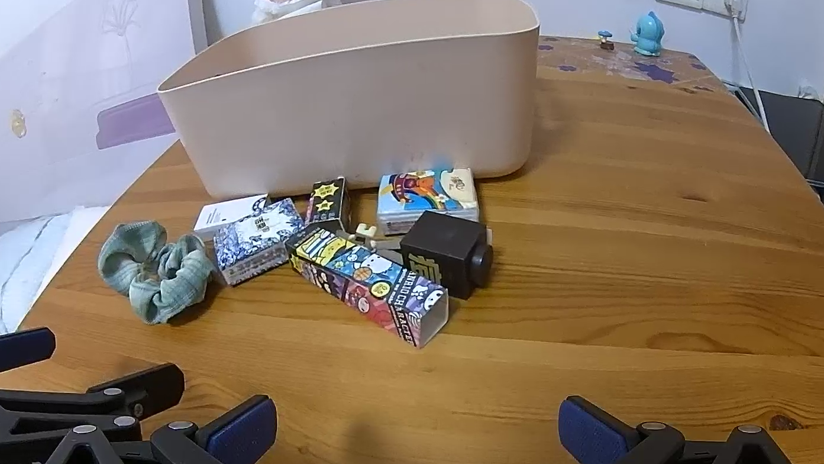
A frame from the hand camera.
direct distance the small black box at x=448, y=248–the long cartoon box at x=408, y=305: 39 millimetres
the long cartoon box at x=408, y=305 grasp width: 34 millimetres
the blue figurine at x=648, y=35 camera range: 527 millimetres
